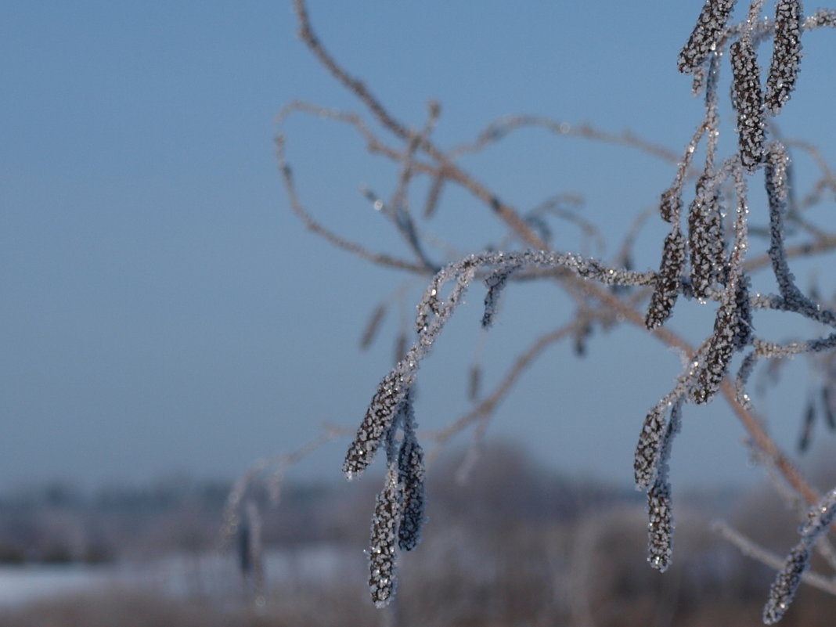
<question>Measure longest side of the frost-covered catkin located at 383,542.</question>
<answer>3.1 cm.</answer>
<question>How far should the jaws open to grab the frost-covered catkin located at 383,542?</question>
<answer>0.5 cm.</answer>
